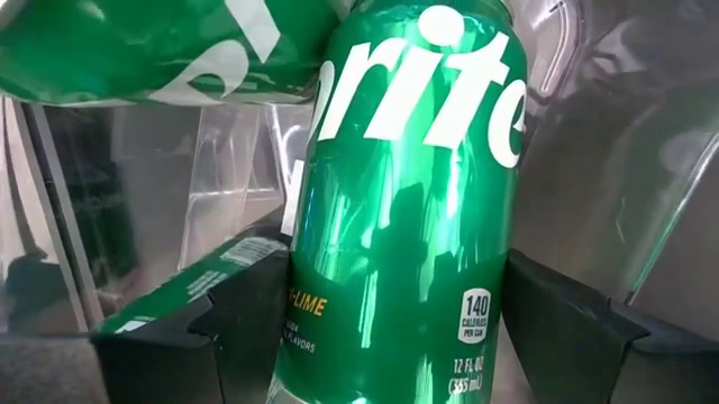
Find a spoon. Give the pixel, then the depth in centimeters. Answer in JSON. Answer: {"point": null, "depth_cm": null}
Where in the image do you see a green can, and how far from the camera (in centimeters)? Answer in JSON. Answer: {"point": [404, 213], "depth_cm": 7.9}
